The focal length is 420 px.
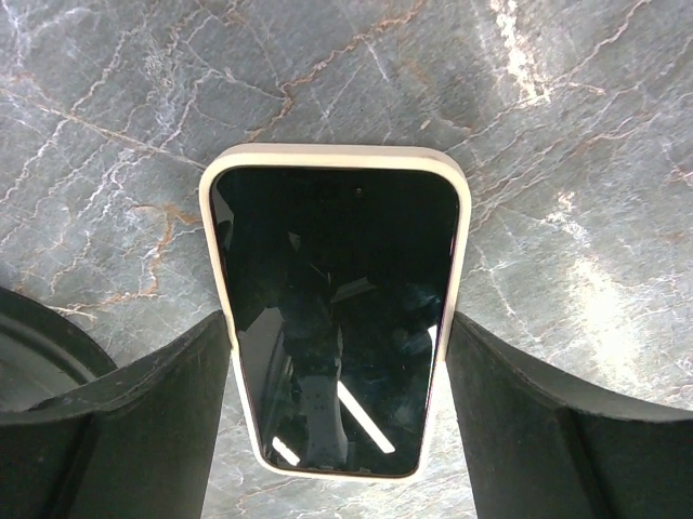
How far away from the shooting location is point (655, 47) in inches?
3.95

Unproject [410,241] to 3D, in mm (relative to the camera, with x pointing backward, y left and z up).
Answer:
(-120, -19, 5)

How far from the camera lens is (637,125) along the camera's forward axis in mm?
110

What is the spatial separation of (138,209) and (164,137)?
27 millimetres

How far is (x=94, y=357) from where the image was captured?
167 mm

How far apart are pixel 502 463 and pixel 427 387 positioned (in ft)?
0.197

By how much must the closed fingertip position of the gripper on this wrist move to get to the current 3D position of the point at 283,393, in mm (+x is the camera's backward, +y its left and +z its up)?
(-12, 21, -30)

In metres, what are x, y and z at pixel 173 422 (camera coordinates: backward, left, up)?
(-0.093, 0.038, -0.036)

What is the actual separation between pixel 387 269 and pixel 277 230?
0.034m

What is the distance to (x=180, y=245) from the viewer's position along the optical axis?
0.140 metres

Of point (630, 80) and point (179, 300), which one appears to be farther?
point (179, 300)

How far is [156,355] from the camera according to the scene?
103 millimetres

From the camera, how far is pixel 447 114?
112 mm

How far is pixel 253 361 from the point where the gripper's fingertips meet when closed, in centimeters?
3.5

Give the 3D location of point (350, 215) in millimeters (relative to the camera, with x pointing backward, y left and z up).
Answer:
(-117, -2, 12)

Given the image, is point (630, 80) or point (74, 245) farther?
point (74, 245)

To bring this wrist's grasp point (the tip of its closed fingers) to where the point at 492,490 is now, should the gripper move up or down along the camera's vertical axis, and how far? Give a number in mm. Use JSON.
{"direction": "down", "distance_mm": 34}

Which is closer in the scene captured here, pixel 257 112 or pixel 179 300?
pixel 257 112

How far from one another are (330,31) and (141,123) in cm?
5.8

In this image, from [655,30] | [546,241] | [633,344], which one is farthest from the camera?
[633,344]

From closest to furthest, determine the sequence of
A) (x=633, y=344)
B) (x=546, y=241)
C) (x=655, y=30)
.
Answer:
(x=655, y=30) < (x=546, y=241) < (x=633, y=344)

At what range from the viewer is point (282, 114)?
0.114m

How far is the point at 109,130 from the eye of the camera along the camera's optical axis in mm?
120

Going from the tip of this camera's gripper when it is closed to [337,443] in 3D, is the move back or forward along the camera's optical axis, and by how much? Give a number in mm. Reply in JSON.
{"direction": "forward", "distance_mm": 27}

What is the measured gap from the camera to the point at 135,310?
158mm

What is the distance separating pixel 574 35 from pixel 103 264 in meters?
0.156
